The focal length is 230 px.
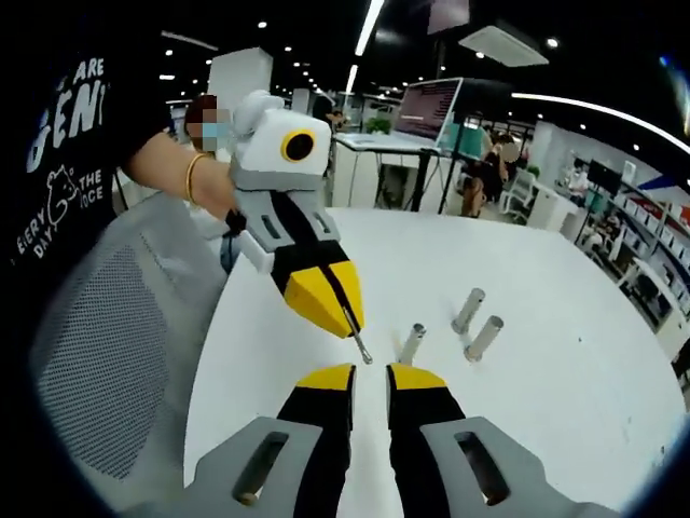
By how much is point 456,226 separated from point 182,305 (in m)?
0.635

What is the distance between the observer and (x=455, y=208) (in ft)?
7.165

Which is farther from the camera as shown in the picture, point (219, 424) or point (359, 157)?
point (359, 157)

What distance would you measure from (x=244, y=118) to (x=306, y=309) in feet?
0.497

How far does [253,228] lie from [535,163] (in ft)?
19.316

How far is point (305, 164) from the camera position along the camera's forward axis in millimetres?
167

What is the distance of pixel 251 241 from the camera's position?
137 mm

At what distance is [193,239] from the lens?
272mm

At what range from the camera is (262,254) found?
0.134 m

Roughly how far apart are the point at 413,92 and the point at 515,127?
553.8cm

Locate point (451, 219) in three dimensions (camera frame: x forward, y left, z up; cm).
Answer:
(62.0, -26.6, 12.7)

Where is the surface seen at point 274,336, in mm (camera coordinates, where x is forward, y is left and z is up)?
(248, 101, -86)

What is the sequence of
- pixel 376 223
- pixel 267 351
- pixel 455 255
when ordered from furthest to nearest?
pixel 376 223
pixel 455 255
pixel 267 351

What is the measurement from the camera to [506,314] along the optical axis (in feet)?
1.037

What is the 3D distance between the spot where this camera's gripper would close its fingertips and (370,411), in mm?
103

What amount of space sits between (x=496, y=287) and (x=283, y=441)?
0.430 m

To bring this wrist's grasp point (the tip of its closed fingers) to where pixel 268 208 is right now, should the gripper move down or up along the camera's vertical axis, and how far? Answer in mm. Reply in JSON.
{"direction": "up", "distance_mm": 103}

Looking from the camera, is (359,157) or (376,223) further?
(359,157)

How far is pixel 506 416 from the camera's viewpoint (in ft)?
0.576

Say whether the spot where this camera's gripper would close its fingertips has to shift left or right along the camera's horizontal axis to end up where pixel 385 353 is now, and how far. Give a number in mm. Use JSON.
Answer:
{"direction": "right", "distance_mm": 26}

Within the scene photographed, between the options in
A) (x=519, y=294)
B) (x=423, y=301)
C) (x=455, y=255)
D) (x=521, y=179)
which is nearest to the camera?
(x=423, y=301)

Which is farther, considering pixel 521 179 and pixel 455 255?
pixel 521 179

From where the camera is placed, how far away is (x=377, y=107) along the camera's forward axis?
4024mm

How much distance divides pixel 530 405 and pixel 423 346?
173 millimetres

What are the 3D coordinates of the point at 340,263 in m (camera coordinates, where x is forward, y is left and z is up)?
(0.158, 0.013, 0.000)

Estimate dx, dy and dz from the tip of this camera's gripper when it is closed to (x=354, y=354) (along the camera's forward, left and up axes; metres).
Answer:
(0.117, 0.010, -0.041)

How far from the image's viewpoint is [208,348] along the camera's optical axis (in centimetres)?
21.2
